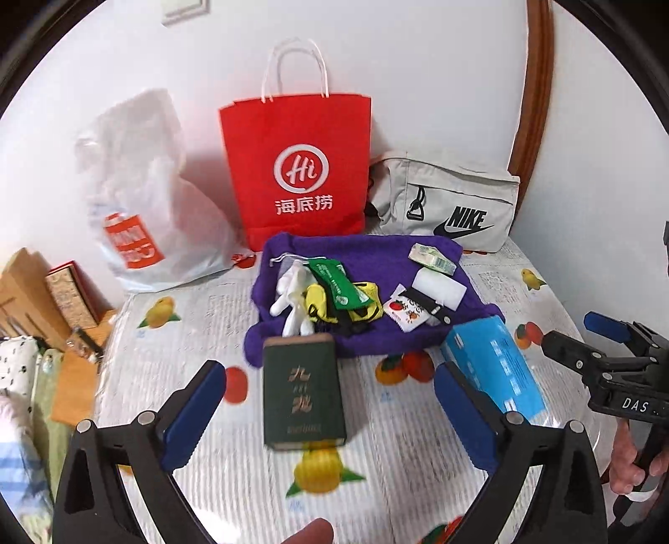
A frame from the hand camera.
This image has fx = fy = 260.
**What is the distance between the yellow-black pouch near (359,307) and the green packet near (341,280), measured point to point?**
2.0in

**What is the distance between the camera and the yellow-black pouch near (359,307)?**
13.7in

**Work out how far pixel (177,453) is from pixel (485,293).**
19.1in

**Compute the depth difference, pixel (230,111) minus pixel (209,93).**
-1.7in

